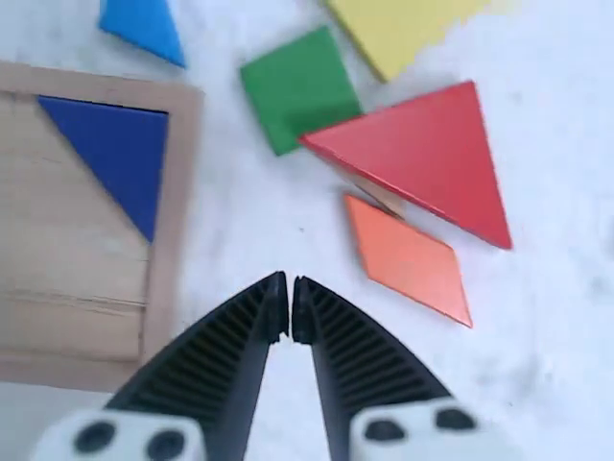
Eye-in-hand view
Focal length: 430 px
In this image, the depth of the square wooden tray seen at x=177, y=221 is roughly 168 mm.
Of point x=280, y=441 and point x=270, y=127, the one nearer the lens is point x=270, y=127.
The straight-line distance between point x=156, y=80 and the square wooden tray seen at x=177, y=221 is 53 mm.
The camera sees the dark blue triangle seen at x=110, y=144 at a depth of 159 mm.
